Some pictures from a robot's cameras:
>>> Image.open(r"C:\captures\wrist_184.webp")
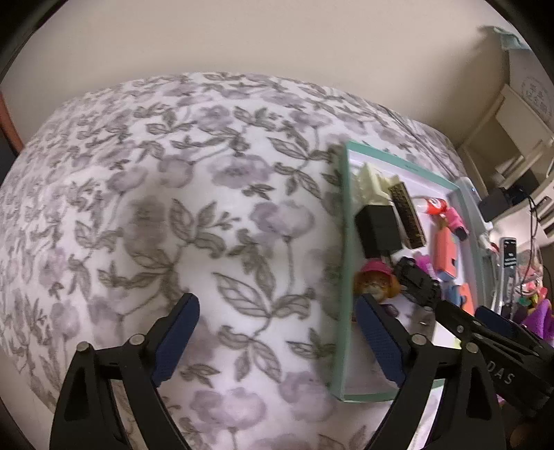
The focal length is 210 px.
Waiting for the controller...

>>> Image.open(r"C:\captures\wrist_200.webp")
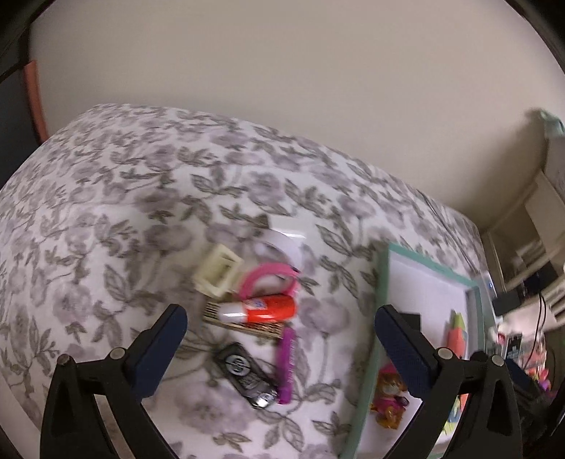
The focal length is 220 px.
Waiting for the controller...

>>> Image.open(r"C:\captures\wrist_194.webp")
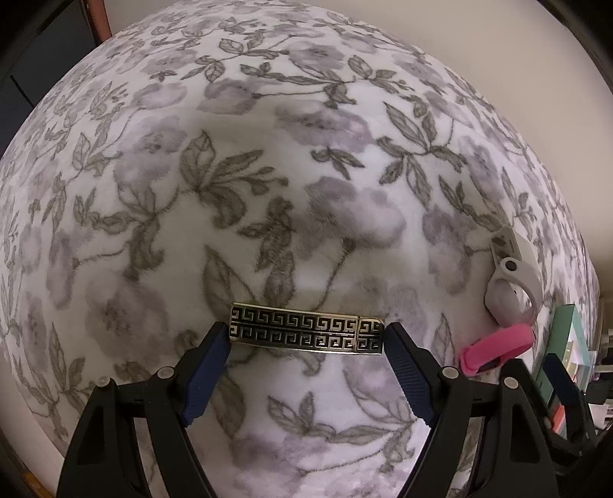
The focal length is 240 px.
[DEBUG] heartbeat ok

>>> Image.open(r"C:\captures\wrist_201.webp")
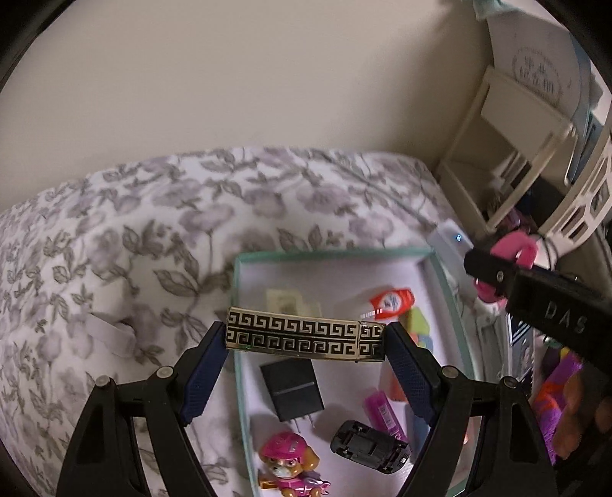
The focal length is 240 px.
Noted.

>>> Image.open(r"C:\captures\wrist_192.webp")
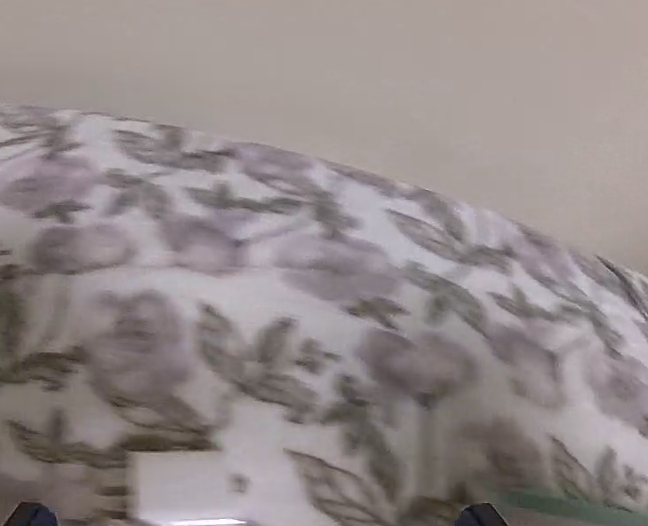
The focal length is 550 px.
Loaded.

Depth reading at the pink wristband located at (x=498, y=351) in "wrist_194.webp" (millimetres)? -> 100
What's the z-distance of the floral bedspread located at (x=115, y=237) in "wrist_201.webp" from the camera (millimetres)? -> 238
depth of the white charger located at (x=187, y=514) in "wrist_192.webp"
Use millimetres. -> 189
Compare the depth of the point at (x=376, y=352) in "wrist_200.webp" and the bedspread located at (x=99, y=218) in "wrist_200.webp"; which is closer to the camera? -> point at (x=376, y=352) in "wrist_200.webp"
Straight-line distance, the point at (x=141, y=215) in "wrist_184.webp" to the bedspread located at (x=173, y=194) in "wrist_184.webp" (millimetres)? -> 45
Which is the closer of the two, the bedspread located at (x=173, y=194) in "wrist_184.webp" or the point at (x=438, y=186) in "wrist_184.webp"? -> bedspread located at (x=173, y=194) in "wrist_184.webp"
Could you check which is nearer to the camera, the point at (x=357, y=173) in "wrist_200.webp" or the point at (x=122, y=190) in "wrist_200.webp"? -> point at (x=122, y=190) in "wrist_200.webp"
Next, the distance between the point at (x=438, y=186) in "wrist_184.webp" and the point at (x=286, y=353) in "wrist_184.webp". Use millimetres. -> 338
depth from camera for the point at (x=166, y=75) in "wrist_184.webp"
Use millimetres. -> 354
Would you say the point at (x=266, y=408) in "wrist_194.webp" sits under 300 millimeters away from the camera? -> Yes.
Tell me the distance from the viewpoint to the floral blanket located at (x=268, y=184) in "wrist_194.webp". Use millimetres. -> 137
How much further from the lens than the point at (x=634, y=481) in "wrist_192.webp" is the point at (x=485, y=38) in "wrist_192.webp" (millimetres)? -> 67
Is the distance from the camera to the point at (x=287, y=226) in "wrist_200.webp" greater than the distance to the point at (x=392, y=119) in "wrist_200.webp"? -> No.
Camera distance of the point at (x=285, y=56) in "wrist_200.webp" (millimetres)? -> 353
